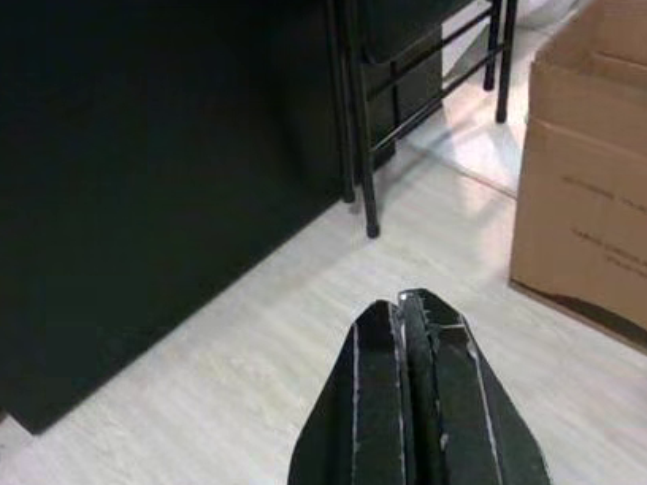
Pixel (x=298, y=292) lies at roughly 108.8 centimeters from the camera.
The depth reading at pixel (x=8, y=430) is 100.1 centimeters.
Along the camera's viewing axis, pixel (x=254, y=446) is 92.6 centimeters out.
